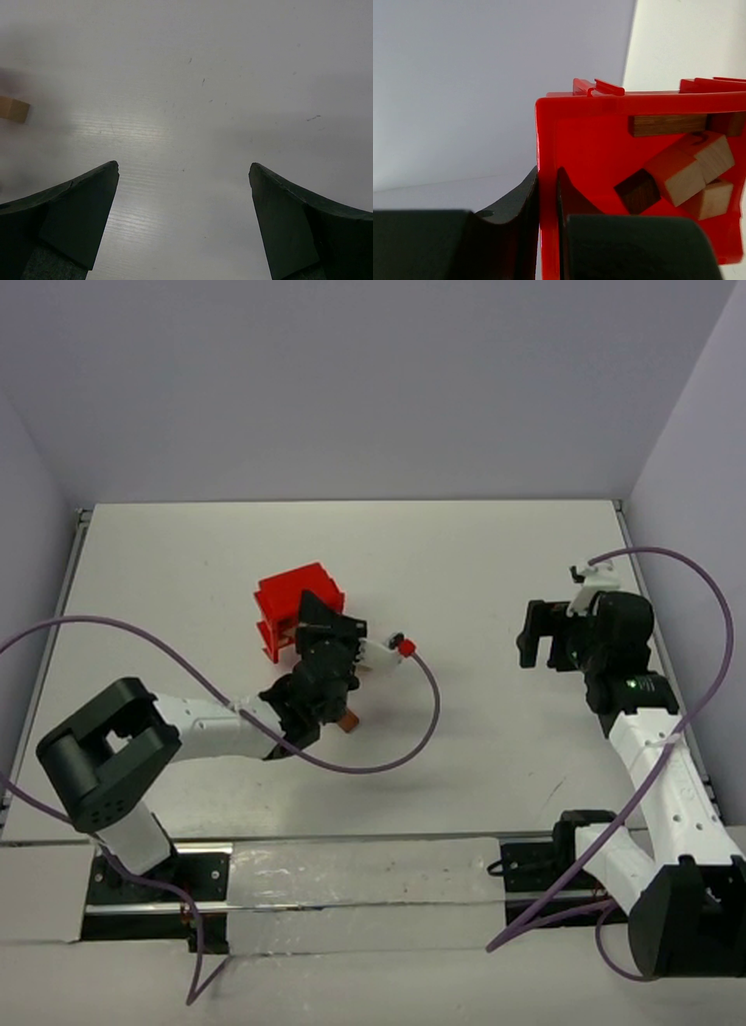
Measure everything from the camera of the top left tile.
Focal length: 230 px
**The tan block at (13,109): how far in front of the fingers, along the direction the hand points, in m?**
Approx. 0.144 meters.

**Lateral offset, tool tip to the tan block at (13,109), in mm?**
Just about 239 millimeters left.

